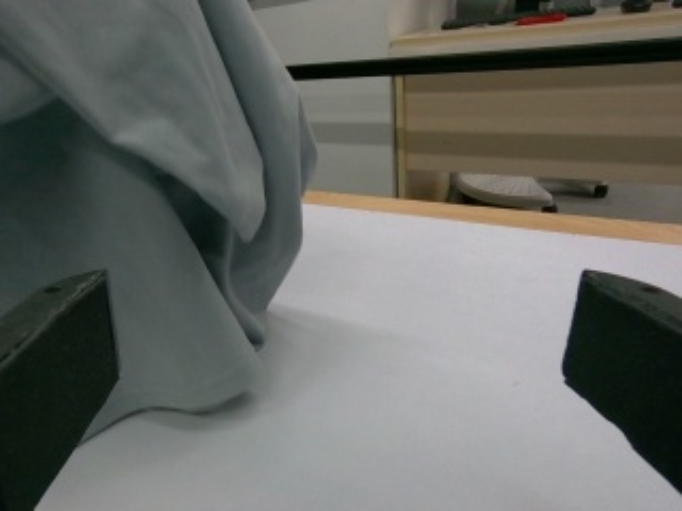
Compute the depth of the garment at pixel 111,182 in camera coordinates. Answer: The garment at pixel 111,182 sits about 206mm away.
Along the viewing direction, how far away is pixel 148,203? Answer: 213mm from the camera.
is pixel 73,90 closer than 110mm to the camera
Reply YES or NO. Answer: NO
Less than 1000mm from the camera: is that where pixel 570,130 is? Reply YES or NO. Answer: NO
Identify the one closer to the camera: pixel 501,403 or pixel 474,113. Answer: Pixel 501,403.
